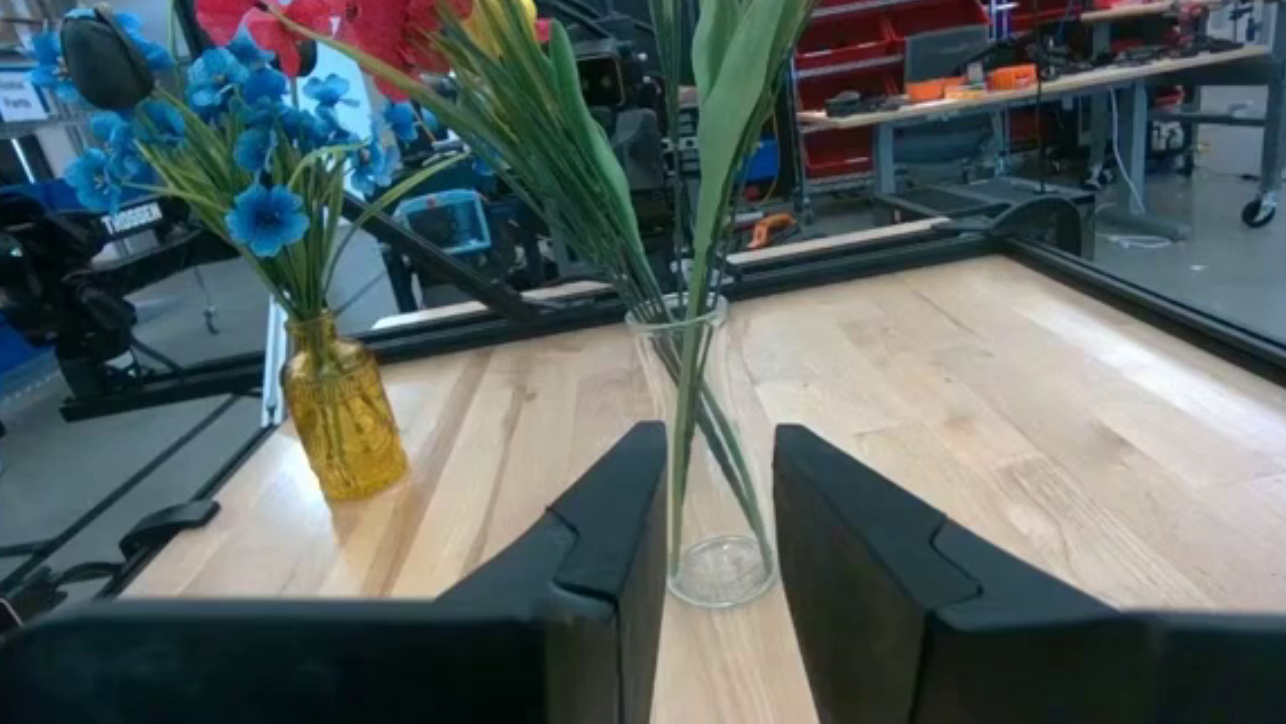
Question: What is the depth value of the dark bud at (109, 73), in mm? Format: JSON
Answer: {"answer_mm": 355}

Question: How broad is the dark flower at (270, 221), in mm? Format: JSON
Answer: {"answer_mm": 36}

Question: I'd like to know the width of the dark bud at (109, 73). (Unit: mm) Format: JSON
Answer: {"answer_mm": 34}

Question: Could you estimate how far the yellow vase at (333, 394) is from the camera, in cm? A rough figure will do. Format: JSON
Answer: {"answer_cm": 48}

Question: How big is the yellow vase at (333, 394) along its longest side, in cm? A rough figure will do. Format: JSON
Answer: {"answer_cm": 13}

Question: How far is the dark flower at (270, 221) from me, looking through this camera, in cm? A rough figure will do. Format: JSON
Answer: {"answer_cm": 36}

